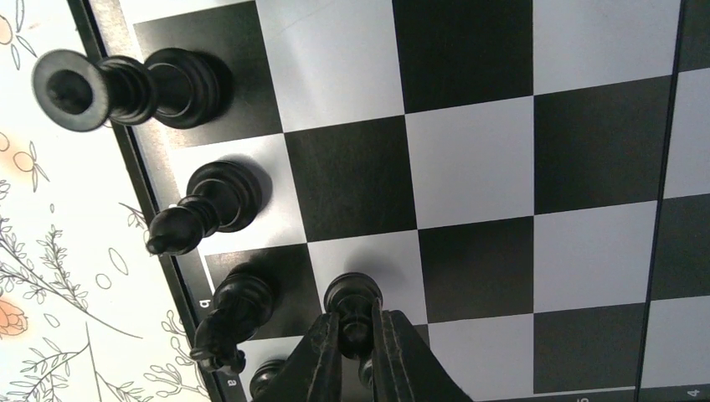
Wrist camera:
Of the two, the black knight seen at (230, 316) and the rook seen at (126, 85), which is closest to the camera?
rook
Is the black pawn seen at (355, 311) nearer than 6 cm to the camera or not? (yes/no)
No
What's the depth of pixel (256, 260) in this frame, in cm? Just the number.
10.6
Which is further off, the bishop seen at (205, 206) or pixel (542, 328)?
pixel (542, 328)
How much distance separates the camera from pixel (223, 182), in cm? Just the number.
9.0
